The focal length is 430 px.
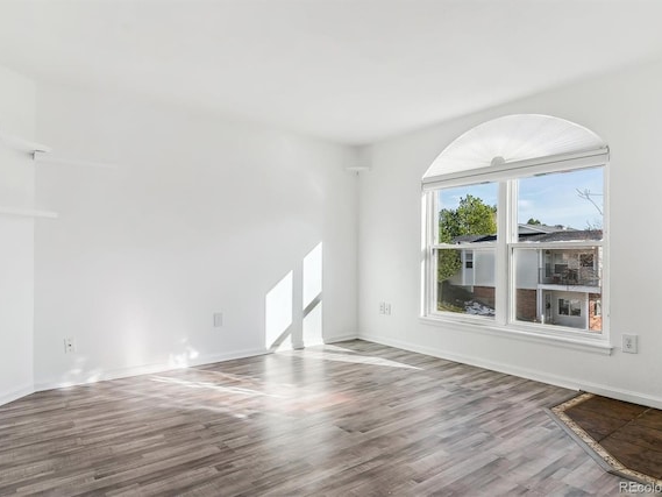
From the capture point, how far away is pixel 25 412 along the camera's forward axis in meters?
2.89

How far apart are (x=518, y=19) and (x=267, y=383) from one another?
313cm

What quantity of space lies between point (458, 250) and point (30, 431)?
3.94m

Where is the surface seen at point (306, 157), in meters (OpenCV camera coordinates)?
(-0.29, -1.06, 5.01)

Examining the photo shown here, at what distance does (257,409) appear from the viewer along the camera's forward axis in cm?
302

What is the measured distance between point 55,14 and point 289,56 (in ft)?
4.54

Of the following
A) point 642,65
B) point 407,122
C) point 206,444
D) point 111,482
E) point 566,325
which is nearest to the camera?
point 111,482

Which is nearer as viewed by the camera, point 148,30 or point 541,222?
point 148,30

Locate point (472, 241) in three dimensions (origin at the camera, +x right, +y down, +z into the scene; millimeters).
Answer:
(1461, -72, 4461)

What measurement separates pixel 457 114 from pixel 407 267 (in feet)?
5.61

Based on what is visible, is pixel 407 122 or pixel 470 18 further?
pixel 407 122

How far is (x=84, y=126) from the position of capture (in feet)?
11.6

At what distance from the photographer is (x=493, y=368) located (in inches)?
160

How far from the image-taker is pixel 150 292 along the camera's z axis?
3869mm

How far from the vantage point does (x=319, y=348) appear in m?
4.90

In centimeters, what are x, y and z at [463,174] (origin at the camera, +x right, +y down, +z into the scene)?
(134, -75, 438)

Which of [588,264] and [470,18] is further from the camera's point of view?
[588,264]

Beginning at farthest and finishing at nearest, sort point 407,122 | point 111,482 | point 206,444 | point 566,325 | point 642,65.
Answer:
1. point 407,122
2. point 566,325
3. point 642,65
4. point 206,444
5. point 111,482

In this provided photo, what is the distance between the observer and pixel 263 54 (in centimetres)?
289

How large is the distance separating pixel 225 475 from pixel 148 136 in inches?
117

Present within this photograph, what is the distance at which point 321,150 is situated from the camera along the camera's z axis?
5.15 metres

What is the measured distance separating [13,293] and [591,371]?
446 centimetres

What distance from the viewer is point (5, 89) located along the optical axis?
3111 mm
